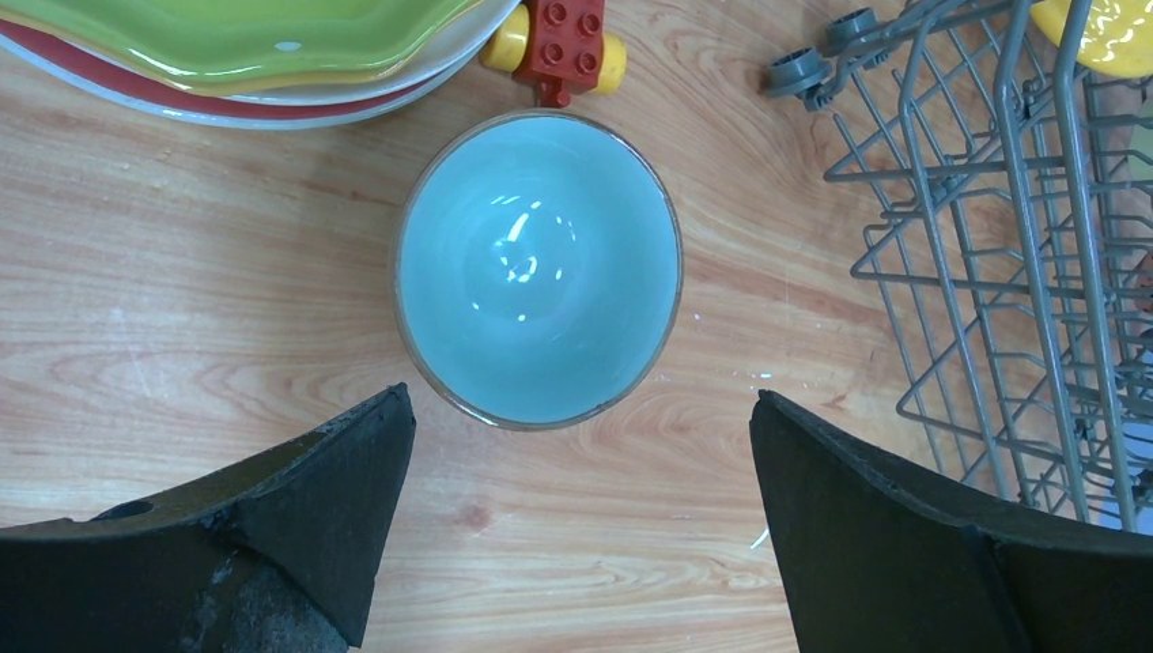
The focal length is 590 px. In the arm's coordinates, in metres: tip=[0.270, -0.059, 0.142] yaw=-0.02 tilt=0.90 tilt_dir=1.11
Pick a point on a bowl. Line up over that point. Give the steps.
Bowl: at (539, 244)
Going straight down, the gripper lands at: (474, 355)
Offset right in the image ≈ 0.033 m
Offset up in the image ≈ 0.044 m
Image right, in the arm's axes = (cos(yaw), sin(yaw)) = (cos(-0.02), sin(-0.02)) = (1.000, -0.020)
Image up, in the arm's axes = (-sin(yaw), cos(yaw)) = (0.020, 1.000)
Move = offset right × image right + offset up × image up = 0.033 × (1.000, -0.020) + 0.044 × (0.020, 1.000) = (0.034, 0.043) m
New position = tip + move = (0.270, -0.059) + (0.034, 0.043) = (0.304, -0.016) m
Distance to move = √(0.034² + 0.043²) = 0.055 m
Lined up already (within 0.02 m)? 0.055 ≥ 0.02, so no
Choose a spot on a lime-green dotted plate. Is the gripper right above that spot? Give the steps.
Lime-green dotted plate: at (214, 46)
Going straight down, the gripper lands at: (474, 355)
Offset right in the image ≈ -0.080 m
Offset up in the image ≈ 0.091 m
Image right, in the arm's axes = (cos(yaw), sin(yaw)) = (cos(-0.02), sin(-0.02)) = (1.000, -0.020)
Image up, in the arm's axes = (-sin(yaw), cos(yaw)) = (0.020, 1.000)
Move = offset right × image right + offset up × image up = -0.080 × (1.000, -0.020) + 0.091 × (0.020, 1.000) = (-0.078, 0.093) m
New position = tip + move = (0.270, -0.059) + (-0.078, 0.093) = (0.192, 0.034) m
Distance to move = √((-0.078)² + 0.093²) = 0.121 m
Lined up (within 0.02 m)? 0.121 ≥ 0.02, so no
